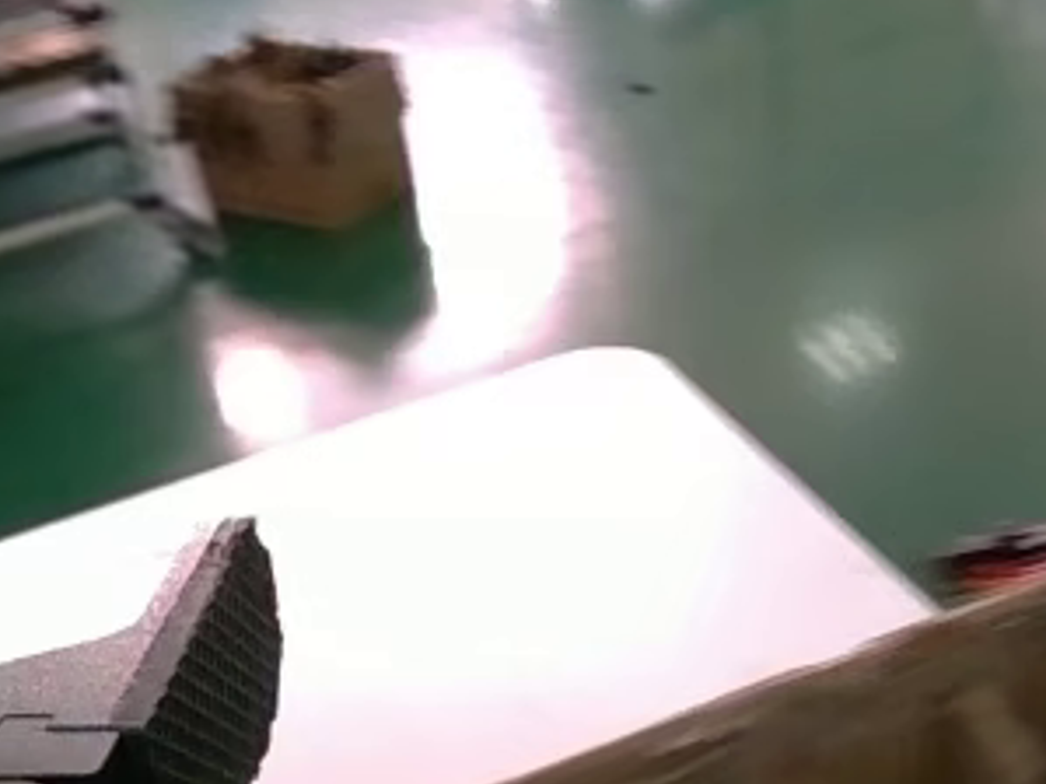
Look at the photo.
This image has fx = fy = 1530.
* **distance from camera to the box at (288, 110) (meters):** 2.8
* **the box at (288, 110) width, estimated (meters):** 0.4
